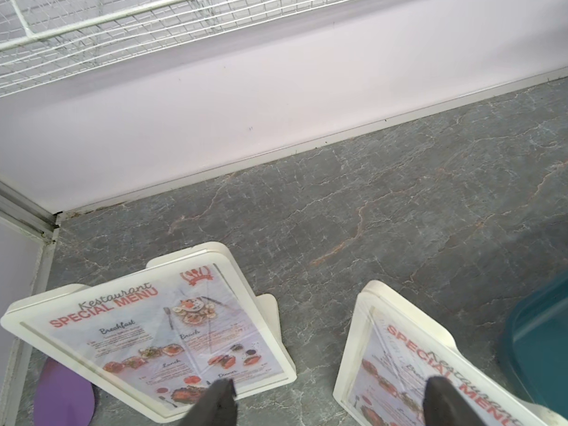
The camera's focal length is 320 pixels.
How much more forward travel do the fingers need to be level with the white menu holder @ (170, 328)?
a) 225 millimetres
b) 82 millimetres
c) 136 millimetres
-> c
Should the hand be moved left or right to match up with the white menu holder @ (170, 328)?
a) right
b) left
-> b
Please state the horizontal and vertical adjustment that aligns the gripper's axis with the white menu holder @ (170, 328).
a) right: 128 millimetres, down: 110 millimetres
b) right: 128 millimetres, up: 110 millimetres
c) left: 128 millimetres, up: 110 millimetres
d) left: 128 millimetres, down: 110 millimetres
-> d
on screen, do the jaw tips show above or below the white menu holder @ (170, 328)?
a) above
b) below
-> b
